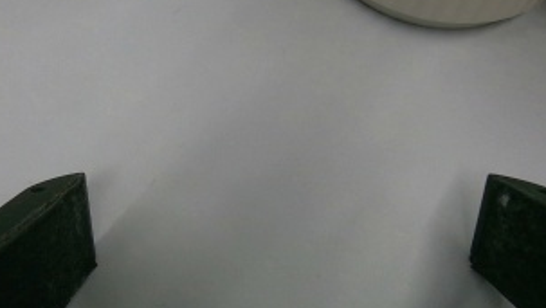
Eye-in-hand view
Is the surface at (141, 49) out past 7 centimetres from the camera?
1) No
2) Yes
2) Yes
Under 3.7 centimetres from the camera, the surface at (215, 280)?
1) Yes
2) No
2) No
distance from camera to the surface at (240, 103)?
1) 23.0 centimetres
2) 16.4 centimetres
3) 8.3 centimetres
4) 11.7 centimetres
4) 11.7 centimetres
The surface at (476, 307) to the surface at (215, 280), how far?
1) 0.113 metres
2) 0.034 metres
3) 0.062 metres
3) 0.062 metres
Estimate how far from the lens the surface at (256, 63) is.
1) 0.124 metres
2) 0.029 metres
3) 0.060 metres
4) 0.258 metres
1) 0.124 metres
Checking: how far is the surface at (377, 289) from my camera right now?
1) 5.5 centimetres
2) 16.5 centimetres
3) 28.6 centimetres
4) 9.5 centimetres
4) 9.5 centimetres
